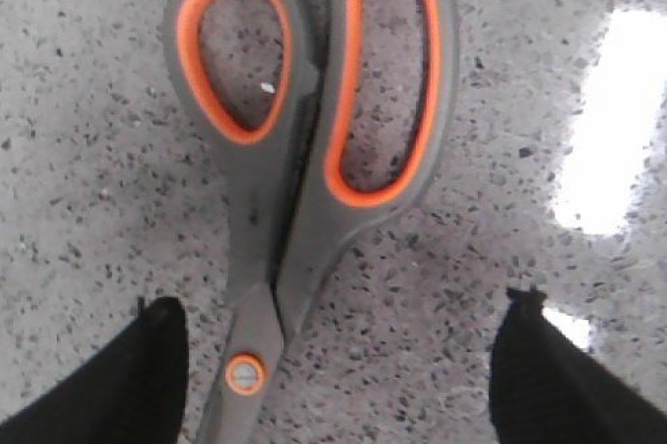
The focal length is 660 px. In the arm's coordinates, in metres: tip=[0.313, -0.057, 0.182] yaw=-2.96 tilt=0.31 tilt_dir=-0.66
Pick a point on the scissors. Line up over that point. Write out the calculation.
Scissors: pixel (296, 212)
Going straight down, the gripper lands at: (389, 247)
Gap right in the picture ≈ -0.024 m
Gap up in the picture ≈ 0.010 m
Picture right, in the arm's axes = (cos(yaw), sin(yaw)) = (cos(-2.96), sin(-2.96)) = (-0.984, -0.181)
Picture up, in the arm's axes = (-sin(yaw), cos(yaw)) = (0.181, -0.984)
Move = gap right × picture right + gap up × picture up = -0.024 × (-0.984, -0.181) + 0.010 × (0.181, -0.984) = (0.025, -0.005) m
Target = tip + move = (0.313, -0.057) + (0.025, -0.005) = (0.338, -0.062) m
Length of the move = √(0.025² + (-0.005)²) = 0.025 m
Lined up before moving (within 0.02 m)? 0.025 ≥ 0.02, so no
